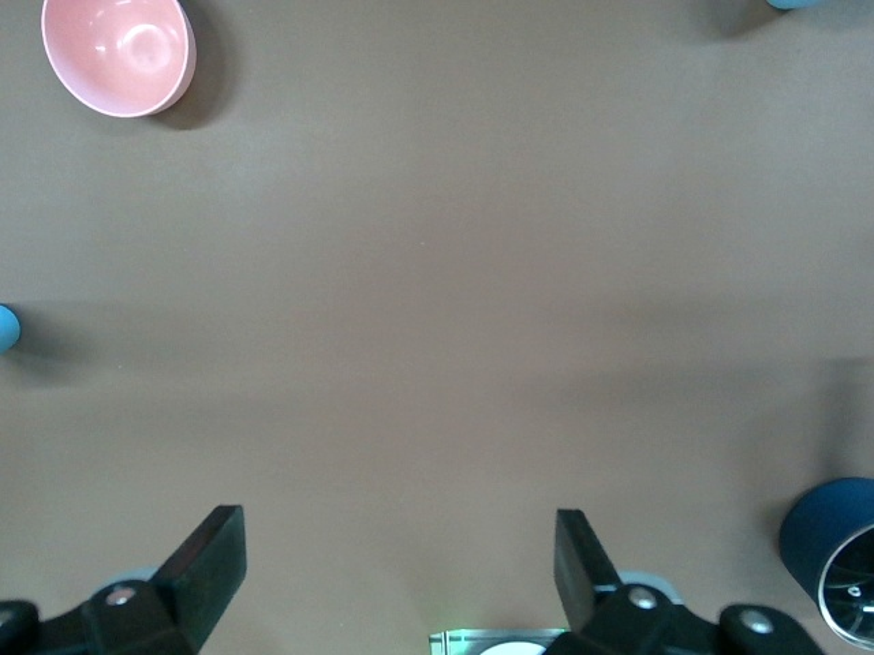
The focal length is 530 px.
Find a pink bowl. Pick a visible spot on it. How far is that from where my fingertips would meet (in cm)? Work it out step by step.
Where the fingertips would meet: pixel (405, 521), depth ≈ 16.4 cm
Pink bowl: pixel (123, 55), depth ≈ 52.0 cm
Ahead = object depth - fingertip depth = 52.0 - 16.4 = 35.6 cm
Right of the fingertips ≈ -30.4 cm
Down from the fingertips ≈ -33.3 cm
Total distance = sqrt(ahead^2 + right^2 + down^2) = sqrt(35.6^2 + (-30.4)^2 + (-33.3)^2) = 57.4 cm
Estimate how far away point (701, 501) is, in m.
0.64
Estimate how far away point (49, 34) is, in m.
0.48
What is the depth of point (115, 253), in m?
0.59
